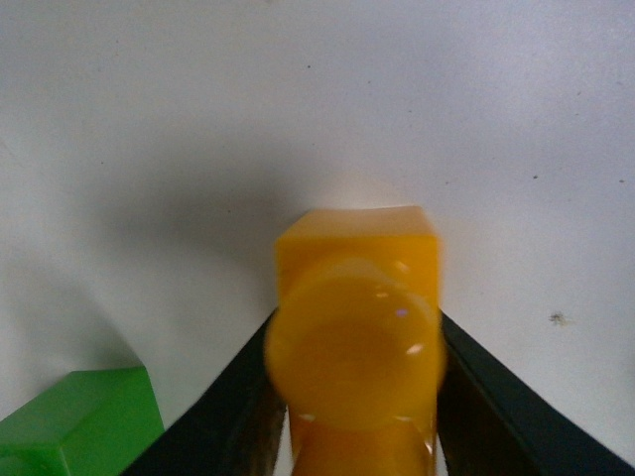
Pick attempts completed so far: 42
What's the additional depth of the green brick @ (80, 421) compared with the block @ (357, 338)?
Answer: 4.0 centimeters
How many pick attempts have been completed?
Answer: 42 pick attempts
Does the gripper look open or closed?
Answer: Partly open, with something orange between its dark sides
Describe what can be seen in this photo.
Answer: A glossy orange object with a rounded part near the camera sits between dark pieces at the bottom of the view. A green block is partly visible in the lower left corner. The surface behind them is pale grey with small dark specks.
For the spot at pixel (21, 340) and the spot at pixel (118, 114), whose distance to the camera is larger?
Answer: the spot at pixel (21, 340)
Report the depth value at the spot at pixel (82, 280).
Answer: 13.0 centimeters
Does the spot at pixel (233, 141) sit beyond the 8 centimeters mark from the camera? (Y/N)
Answer: Y
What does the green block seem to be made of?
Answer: It seems to be made of smooth plastic or painted wood.
